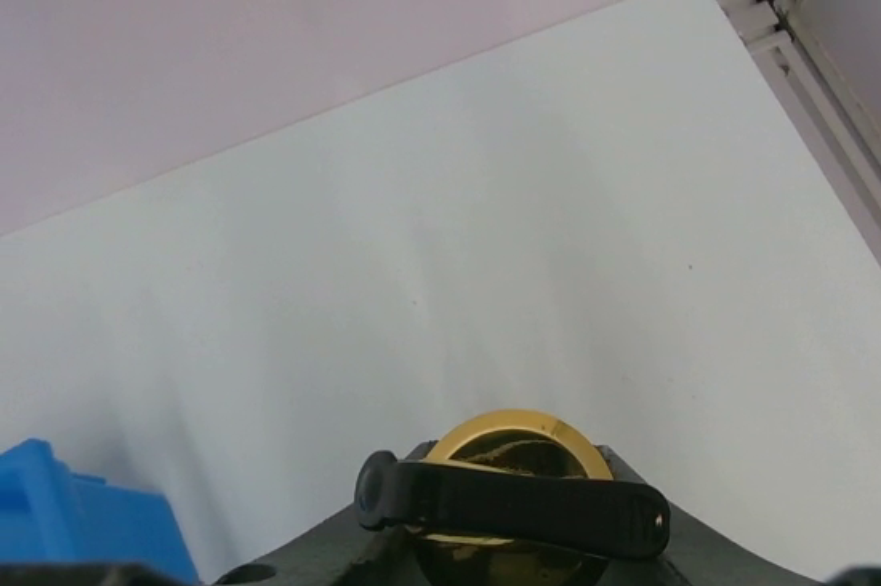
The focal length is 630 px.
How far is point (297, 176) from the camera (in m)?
0.433
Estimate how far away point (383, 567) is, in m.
0.085
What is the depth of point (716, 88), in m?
0.429
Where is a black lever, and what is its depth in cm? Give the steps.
Location: (614, 519)
Opposite edges: (356, 488), (668, 525)
Span in the image = sqrt((668 - 356)^2 + (525 - 488)^2) = 314 px
Real span: about 4.5 cm
Distance from the camera = focal length * real span / span in the image = 630 * 4.5 / 314 = 9.0 cm
